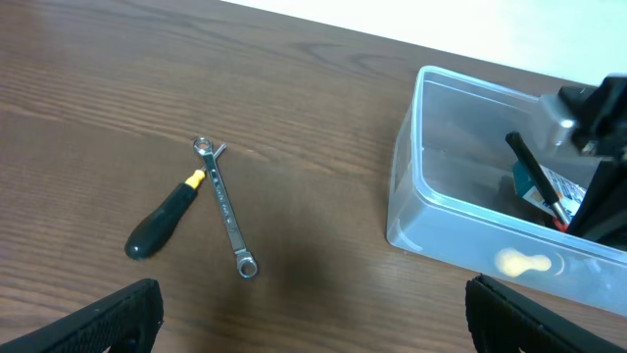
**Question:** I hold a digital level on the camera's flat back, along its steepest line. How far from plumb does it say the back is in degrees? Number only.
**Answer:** 50

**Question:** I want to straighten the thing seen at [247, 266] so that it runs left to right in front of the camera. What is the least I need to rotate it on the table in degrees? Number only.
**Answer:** 63

